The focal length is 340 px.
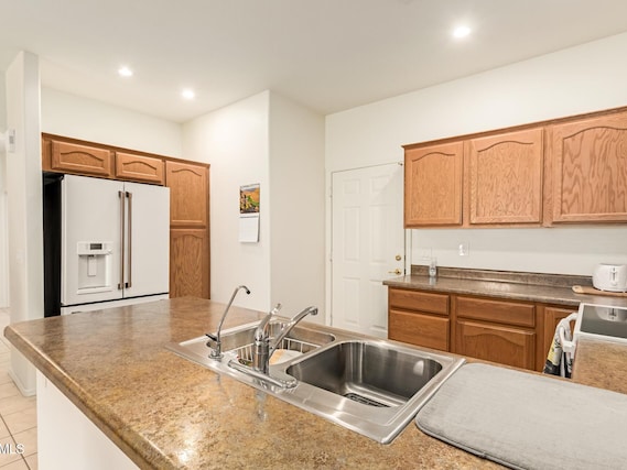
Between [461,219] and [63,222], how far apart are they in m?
3.28

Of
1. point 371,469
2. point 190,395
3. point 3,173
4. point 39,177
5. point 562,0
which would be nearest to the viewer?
point 371,469

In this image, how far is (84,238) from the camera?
2.73m

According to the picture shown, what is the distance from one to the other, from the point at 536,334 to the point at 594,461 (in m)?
2.10

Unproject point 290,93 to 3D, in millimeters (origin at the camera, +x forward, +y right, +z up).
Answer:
(3597, -248, 1499)

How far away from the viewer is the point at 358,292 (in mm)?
3992

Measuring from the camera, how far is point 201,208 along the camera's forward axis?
4041mm

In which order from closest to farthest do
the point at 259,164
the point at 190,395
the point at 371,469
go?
the point at 371,469, the point at 190,395, the point at 259,164

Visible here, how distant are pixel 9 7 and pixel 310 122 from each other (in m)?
2.73

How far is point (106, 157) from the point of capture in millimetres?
3212

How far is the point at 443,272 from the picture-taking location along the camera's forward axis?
11.2 feet

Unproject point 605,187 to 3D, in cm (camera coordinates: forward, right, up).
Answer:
(245, 201, 33)

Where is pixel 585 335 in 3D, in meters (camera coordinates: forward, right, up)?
(1.43, 1.09, -0.40)

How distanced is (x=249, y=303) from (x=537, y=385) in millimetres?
3081

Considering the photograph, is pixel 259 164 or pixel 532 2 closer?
pixel 532 2

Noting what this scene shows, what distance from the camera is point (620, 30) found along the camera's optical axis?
2608 mm

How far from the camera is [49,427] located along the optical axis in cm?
140

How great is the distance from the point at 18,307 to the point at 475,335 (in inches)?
148

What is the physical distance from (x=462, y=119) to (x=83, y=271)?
143 inches

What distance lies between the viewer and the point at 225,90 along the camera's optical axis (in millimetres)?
3530

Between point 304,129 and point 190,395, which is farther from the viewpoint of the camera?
point 304,129

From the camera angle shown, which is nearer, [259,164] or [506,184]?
[506,184]

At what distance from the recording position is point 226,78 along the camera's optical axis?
10.7 ft
